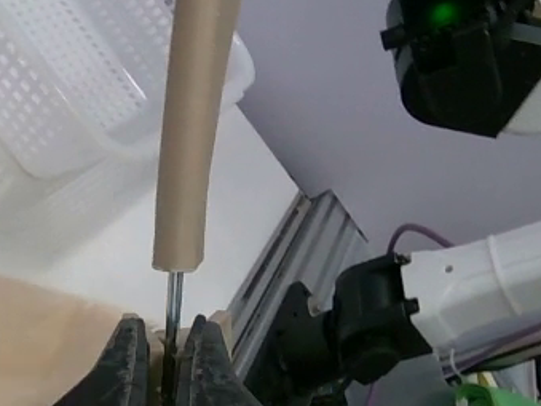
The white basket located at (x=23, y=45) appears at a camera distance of 362 millimetres.
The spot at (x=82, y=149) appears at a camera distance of 397 millimetres.
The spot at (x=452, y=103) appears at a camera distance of 326 millimetres.
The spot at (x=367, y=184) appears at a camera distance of 818 millimetres.
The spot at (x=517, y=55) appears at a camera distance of 315 millimetres.
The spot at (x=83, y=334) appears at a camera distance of 421 millimetres.
